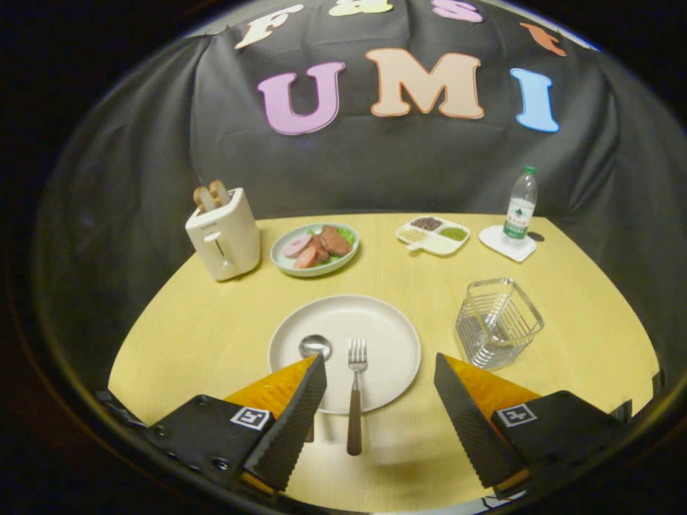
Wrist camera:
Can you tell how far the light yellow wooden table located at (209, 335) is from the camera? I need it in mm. 353 mm.
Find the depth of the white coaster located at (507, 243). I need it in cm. 47.0 cm.
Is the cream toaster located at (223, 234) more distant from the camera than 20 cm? Yes.
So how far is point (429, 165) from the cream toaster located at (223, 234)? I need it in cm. 62.9 cm.
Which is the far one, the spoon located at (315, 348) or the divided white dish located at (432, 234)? The divided white dish.
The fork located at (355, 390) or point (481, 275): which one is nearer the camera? The fork located at (355, 390).
